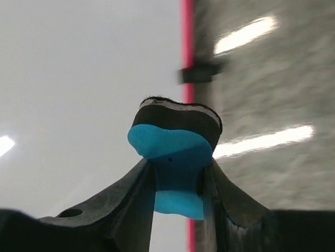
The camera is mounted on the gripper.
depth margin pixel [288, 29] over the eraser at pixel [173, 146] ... 96 mm
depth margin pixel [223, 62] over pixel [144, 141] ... 135 mm
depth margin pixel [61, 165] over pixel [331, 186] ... 52 mm
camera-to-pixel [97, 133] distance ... 273 mm
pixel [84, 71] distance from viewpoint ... 249 mm
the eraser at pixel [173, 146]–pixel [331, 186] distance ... 196 mm
